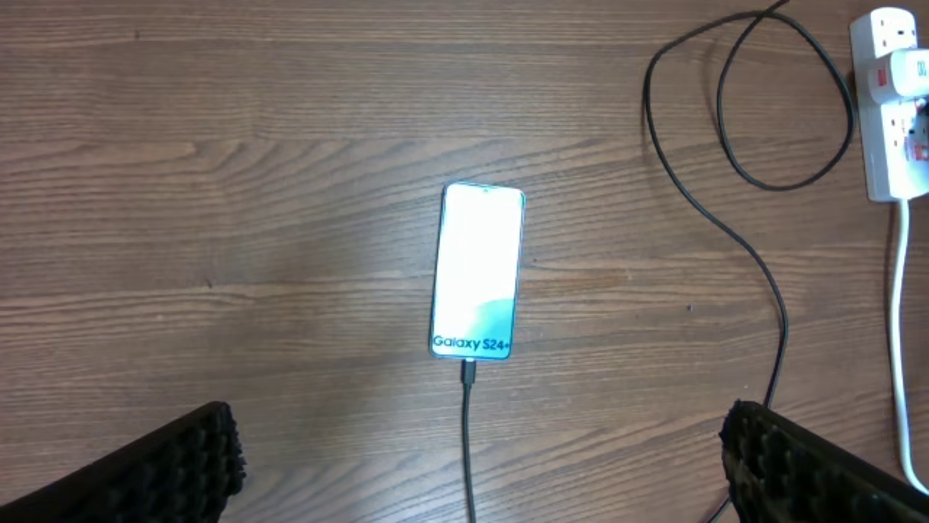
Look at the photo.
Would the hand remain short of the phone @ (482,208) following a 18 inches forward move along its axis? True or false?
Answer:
false
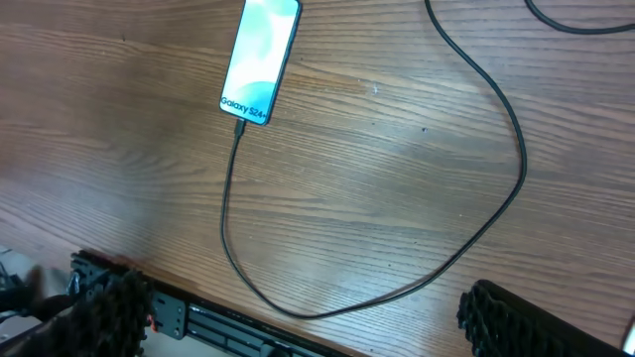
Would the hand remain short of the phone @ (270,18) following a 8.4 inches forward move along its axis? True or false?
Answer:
true
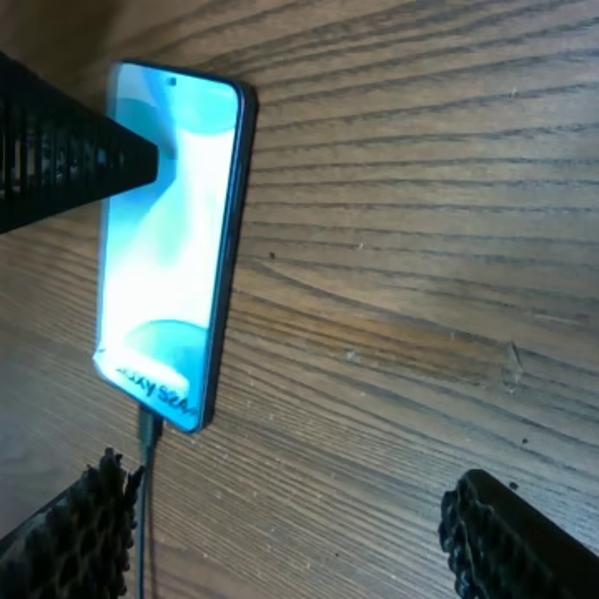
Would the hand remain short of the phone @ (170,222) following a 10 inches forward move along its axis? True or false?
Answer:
false
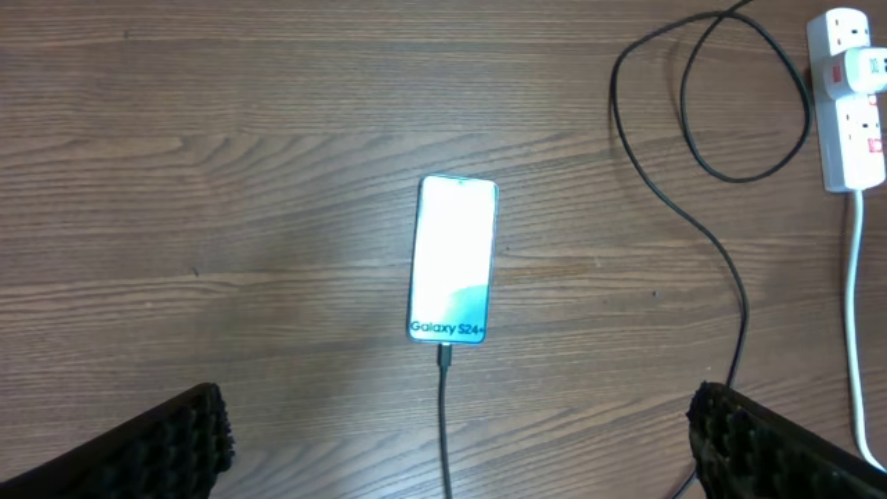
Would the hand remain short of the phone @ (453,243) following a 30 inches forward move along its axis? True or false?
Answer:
false
